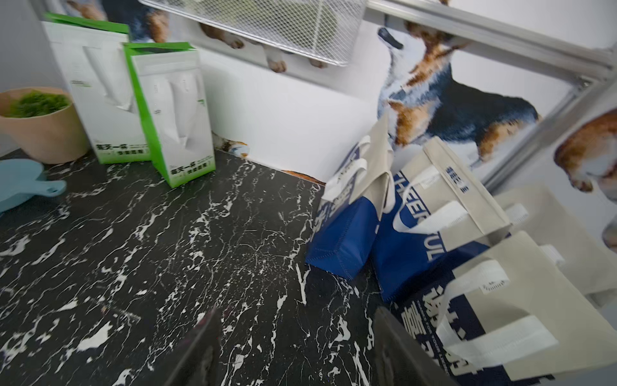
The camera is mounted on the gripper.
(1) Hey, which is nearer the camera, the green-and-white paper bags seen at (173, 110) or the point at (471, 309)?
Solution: point at (471, 309)
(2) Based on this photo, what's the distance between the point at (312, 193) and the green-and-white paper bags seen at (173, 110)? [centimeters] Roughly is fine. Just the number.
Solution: 37
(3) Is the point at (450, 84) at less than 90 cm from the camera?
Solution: yes
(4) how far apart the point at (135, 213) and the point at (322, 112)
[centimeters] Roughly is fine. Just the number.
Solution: 48
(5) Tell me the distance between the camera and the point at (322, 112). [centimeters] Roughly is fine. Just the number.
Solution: 55
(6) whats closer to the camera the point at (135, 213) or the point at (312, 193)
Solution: point at (135, 213)
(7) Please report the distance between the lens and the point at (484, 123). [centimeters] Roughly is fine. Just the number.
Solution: 48
